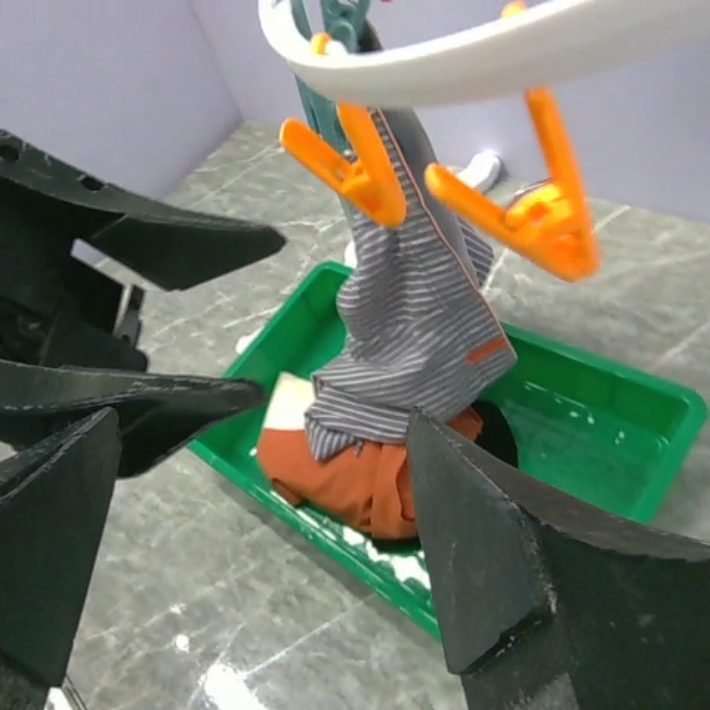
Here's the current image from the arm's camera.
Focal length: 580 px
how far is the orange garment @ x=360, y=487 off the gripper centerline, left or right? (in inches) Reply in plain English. The lateral offset of the orange garment @ x=360, y=487 from the gripper fingertips is 2.8 in right.
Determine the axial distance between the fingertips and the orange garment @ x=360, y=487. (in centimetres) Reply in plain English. The orange garment @ x=360, y=487 lies ahead of the gripper tips, along the gripper axis, by 14.5 cm.
